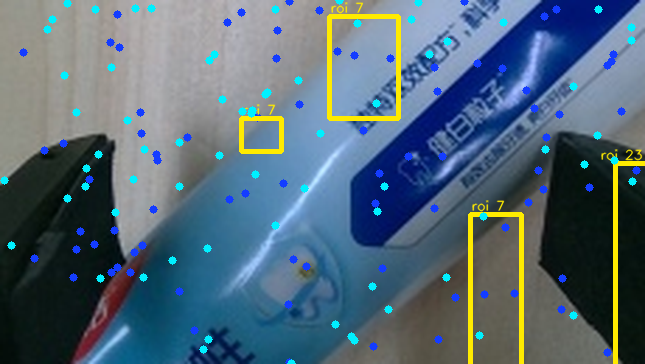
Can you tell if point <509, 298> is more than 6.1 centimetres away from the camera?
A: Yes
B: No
A

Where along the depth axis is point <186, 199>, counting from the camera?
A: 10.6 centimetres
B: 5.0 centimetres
A

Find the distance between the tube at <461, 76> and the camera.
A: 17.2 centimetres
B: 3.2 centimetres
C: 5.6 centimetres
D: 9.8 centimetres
D

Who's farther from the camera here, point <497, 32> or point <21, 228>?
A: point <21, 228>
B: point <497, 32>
B

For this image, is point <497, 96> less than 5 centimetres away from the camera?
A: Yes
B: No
B

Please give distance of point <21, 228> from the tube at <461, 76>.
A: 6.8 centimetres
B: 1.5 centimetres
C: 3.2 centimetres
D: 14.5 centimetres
A

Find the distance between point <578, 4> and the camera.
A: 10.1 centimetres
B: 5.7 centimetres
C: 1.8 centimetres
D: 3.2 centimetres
A

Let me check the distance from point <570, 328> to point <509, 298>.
1.3 centimetres

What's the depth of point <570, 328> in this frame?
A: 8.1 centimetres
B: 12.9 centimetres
B

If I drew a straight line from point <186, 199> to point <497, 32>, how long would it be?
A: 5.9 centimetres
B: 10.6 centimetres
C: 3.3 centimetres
A

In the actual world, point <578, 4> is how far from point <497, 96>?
2.1 centimetres

